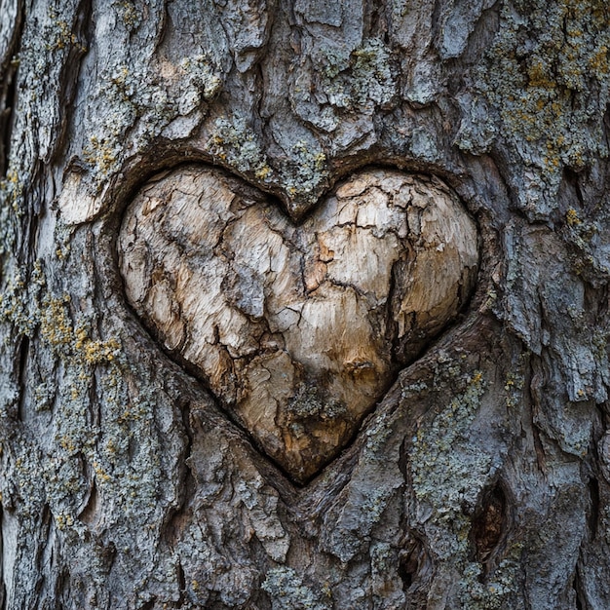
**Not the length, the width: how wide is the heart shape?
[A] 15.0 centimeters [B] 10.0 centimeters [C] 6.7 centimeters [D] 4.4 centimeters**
[A] 15.0 centimeters

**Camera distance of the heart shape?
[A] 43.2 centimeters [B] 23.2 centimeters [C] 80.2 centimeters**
[A] 43.2 centimeters

